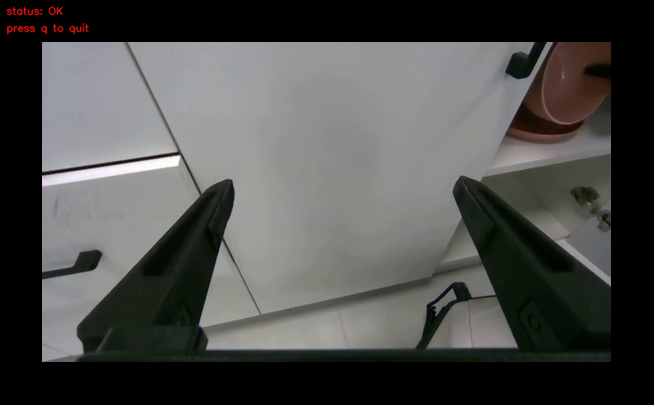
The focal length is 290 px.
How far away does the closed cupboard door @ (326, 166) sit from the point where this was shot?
About 13.1 inches.

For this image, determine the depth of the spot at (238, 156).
About 11.6 inches.

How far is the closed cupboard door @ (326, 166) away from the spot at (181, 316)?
About 10.5 inches.

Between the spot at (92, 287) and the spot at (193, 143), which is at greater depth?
The spot at (92, 287).

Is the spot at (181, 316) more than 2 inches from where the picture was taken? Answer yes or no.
Yes.

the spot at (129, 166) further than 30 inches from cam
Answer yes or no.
No.

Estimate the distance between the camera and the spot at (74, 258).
About 13.3 inches.

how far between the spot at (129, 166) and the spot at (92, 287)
About 8.9 inches.

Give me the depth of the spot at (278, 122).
About 10.9 inches.

